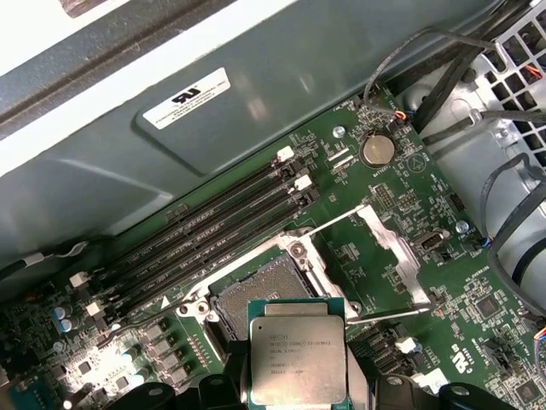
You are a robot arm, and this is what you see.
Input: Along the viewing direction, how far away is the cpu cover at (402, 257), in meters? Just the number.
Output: 0.214
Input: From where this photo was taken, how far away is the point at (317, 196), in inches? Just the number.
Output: 7.9
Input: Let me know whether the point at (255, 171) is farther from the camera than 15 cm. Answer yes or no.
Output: Yes
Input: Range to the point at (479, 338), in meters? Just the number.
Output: 0.214
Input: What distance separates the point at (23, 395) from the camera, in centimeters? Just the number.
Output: 20.7
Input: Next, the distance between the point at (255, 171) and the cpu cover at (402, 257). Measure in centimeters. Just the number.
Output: 10.9
